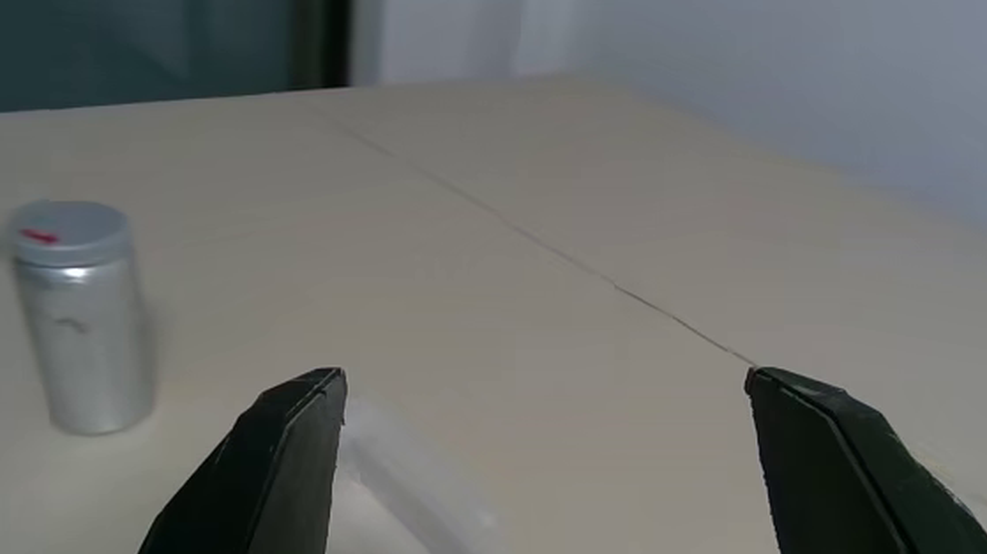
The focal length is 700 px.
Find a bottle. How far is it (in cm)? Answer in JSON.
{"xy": [82, 318], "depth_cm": 34.1}
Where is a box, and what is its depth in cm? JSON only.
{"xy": [387, 531], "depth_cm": 35.7}
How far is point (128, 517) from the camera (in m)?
0.34
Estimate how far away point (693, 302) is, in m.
0.60
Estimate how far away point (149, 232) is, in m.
0.58
